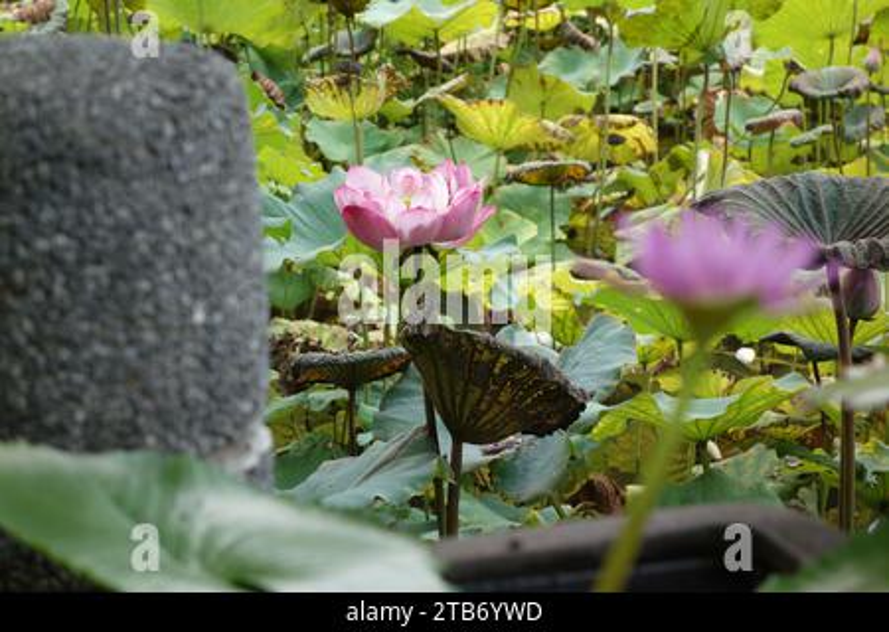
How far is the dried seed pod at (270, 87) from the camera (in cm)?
489.1
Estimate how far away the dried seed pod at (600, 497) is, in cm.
316.8
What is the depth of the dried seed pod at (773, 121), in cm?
494.1
